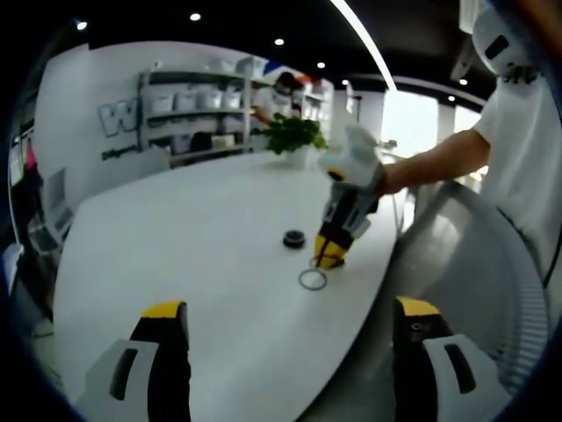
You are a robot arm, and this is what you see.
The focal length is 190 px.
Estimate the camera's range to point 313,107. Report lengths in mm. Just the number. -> 3868
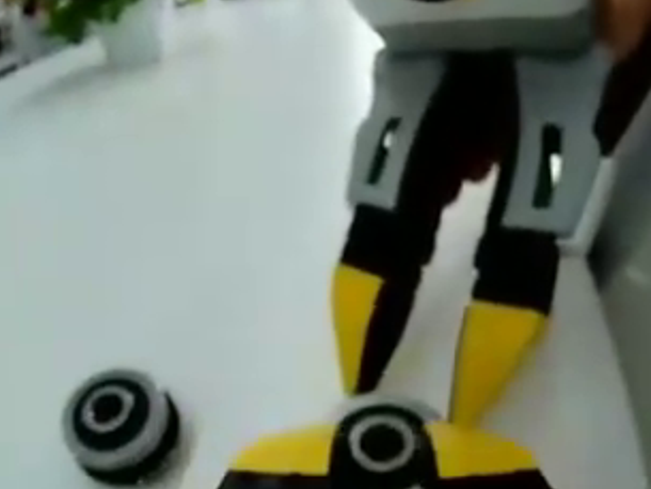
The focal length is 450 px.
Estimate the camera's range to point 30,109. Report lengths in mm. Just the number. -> 567
